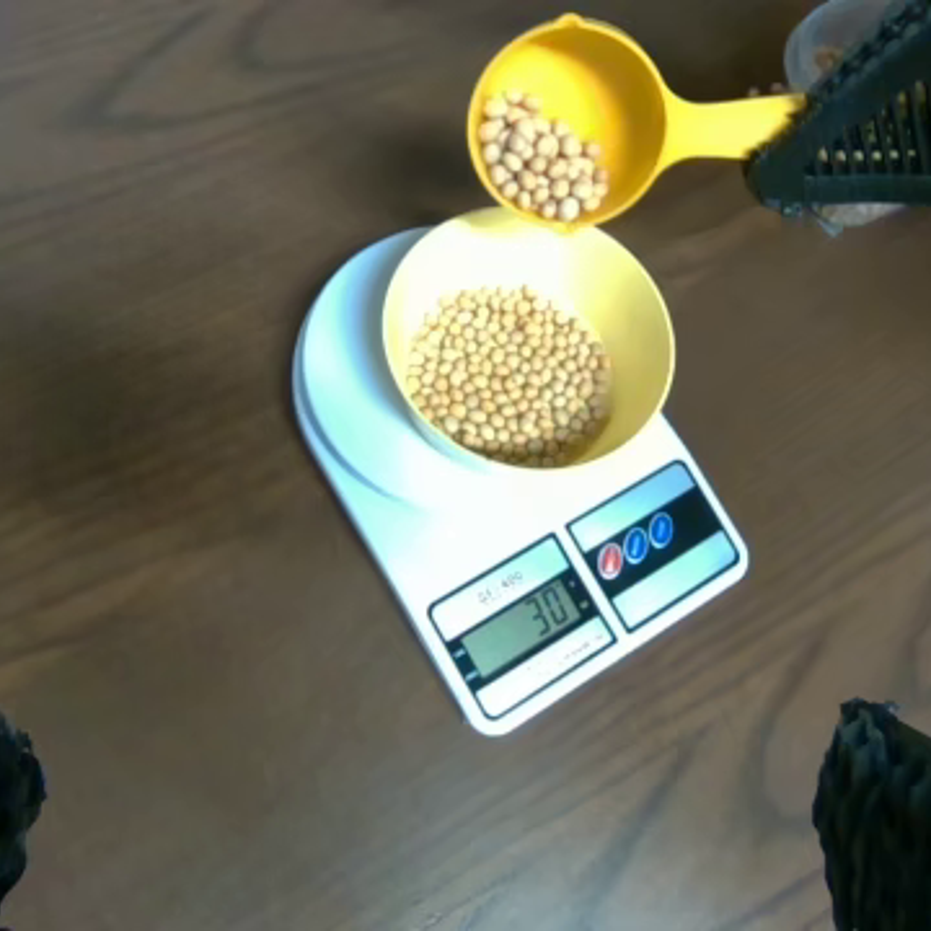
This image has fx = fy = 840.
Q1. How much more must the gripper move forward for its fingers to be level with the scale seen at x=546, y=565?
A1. About 9.6 in along the axis.

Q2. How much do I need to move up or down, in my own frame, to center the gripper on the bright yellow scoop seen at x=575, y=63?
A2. You need 2.8 in up.

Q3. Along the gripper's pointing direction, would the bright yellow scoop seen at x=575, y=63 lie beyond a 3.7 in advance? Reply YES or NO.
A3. YES

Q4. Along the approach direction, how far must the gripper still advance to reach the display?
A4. I'd say 8.8 in.

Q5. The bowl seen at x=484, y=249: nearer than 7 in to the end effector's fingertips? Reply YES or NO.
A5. NO

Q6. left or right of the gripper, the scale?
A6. Should be right.

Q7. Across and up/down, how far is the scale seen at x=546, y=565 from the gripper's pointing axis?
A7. Go 2.0 in to the right and 5.1 in down.

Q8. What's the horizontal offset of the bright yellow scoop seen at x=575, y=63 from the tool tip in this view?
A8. Probably 1.8 in to the right.

